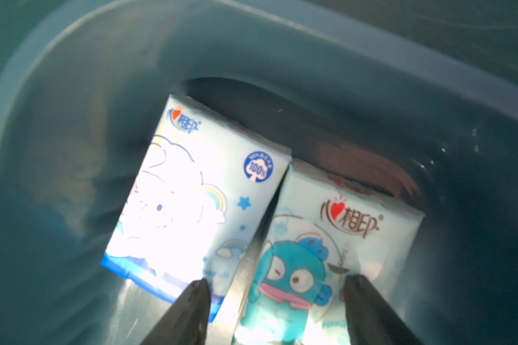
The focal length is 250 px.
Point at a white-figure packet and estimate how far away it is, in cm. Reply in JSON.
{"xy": [191, 200], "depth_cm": 8.7}
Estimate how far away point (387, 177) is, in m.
0.11
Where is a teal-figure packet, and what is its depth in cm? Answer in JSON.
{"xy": [322, 265], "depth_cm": 8.5}
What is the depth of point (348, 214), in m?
0.08
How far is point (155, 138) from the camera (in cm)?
8.6
